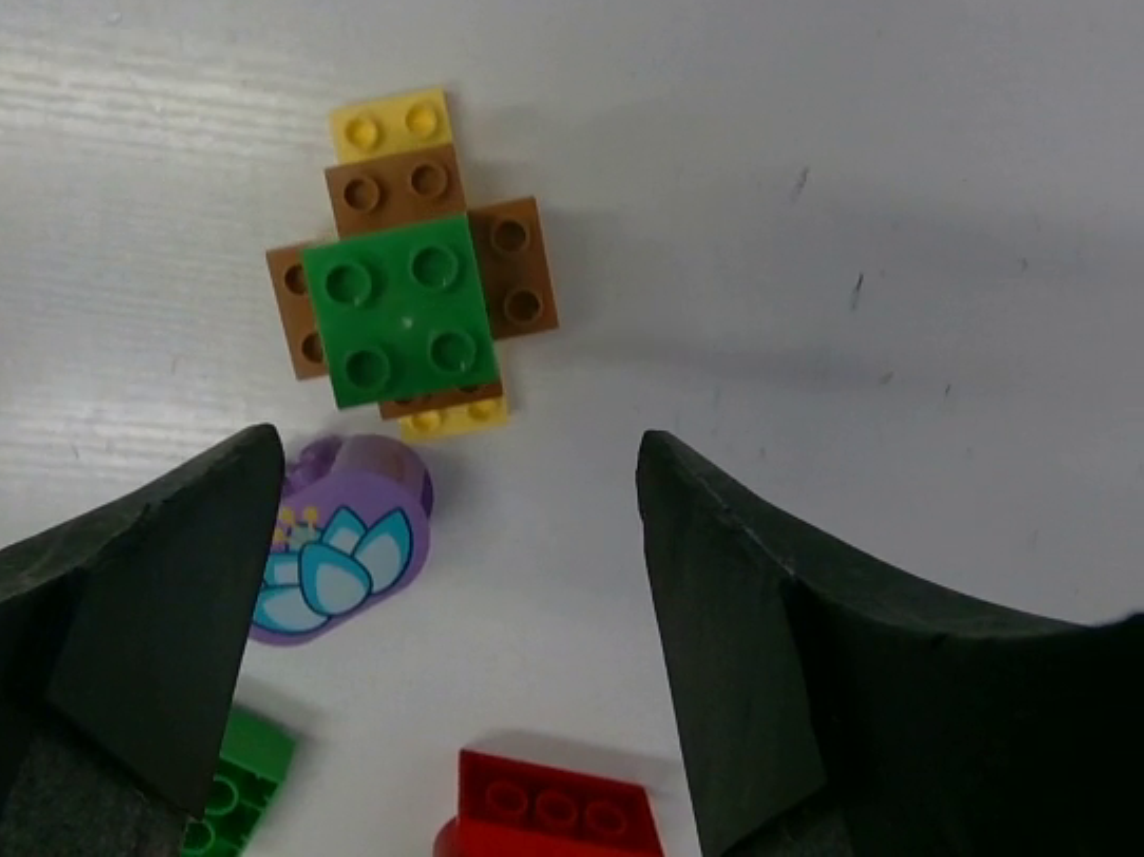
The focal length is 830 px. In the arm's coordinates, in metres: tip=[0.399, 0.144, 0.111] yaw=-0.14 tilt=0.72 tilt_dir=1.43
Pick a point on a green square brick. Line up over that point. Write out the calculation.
Green square brick: at (399, 307)
Spot straight below the gripper: (468, 358)
Gap right in the picture: about -0.011 m
Gap up in the picture: about 0.025 m
Picture right, in the arm's axes = (cos(yaw), sin(yaw)) = (cos(-0.14), sin(-0.14)) = (0.990, -0.140)
Picture up, in the arm's axes = (-sin(yaw), cos(yaw)) = (0.140, 0.990)
Move = gap right * picture right + gap up * picture up = -0.011 * (0.990, -0.140) + 0.025 * (0.140, 0.990) = (-0.007, 0.026) m
New position = tip + move = (0.399, 0.144) + (-0.007, 0.026) = (0.392, 0.170) m
Length of the move = sqrt((-0.007)^2 + 0.026^2) = 0.027 m
Lined up already (within 0.02 m)? 0.027 >= 0.02, so no
